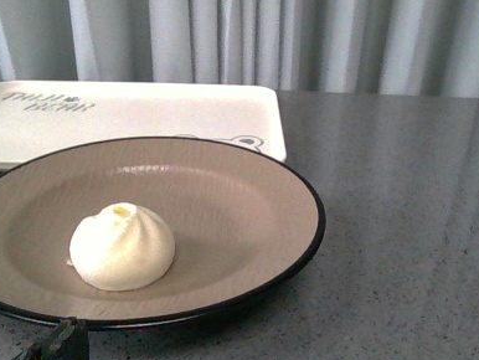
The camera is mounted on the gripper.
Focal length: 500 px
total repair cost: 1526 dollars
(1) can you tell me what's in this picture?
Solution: a white bun sits on a brownish plate with a dark rim, with a cream tray behind it on a dark speckled surface and a pale curtain at the back.
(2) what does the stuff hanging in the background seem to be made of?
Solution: it looks like it's made of fabric.
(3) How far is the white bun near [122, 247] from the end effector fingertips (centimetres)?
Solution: 17 centimeters
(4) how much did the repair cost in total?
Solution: 1526 dollars
